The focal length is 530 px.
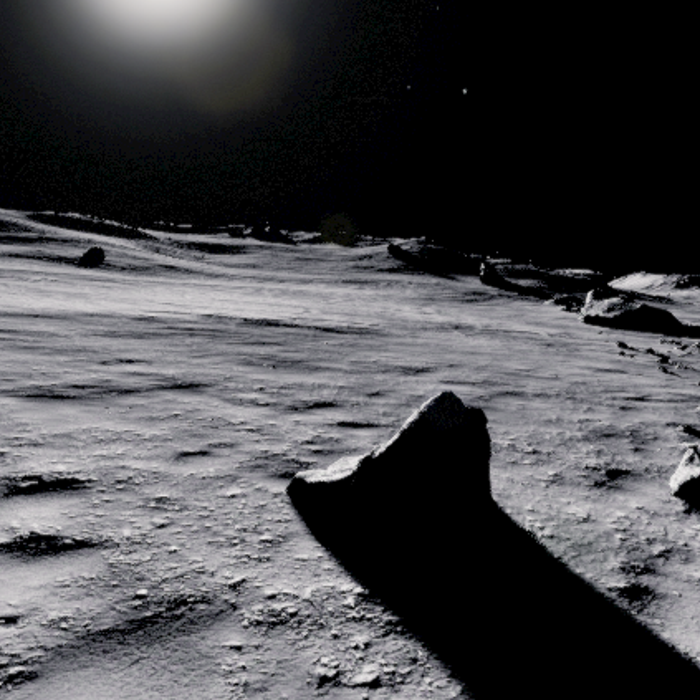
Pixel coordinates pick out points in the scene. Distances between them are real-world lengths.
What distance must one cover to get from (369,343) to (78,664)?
12.9m

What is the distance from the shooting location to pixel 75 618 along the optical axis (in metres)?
3.00

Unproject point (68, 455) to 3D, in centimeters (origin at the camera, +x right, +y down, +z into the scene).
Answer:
(-264, 98, 530)

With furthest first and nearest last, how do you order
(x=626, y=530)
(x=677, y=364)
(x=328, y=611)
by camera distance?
(x=677, y=364)
(x=626, y=530)
(x=328, y=611)

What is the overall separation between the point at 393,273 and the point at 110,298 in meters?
54.8

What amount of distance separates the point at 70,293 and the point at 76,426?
1734 centimetres

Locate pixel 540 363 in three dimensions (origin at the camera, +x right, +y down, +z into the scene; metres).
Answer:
(5.28, 0.33, 14.37)

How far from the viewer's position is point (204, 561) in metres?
3.64

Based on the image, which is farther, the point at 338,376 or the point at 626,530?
the point at 338,376

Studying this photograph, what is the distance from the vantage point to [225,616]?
3.11 m

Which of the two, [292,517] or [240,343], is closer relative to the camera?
[292,517]

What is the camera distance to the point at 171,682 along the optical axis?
2611mm

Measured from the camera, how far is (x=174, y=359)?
10645 millimetres

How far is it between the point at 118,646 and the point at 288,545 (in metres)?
1.33

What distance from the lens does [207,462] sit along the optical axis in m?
5.45

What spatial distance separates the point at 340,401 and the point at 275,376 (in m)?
1.93

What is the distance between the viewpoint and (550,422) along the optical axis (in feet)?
27.3

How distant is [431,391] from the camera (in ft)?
32.2

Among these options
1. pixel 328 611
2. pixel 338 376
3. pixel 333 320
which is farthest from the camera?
pixel 333 320

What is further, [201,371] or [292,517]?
[201,371]

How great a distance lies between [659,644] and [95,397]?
687 centimetres

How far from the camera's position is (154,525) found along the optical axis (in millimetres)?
4076

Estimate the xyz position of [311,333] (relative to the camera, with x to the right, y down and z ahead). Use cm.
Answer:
(-112, -56, 1633)
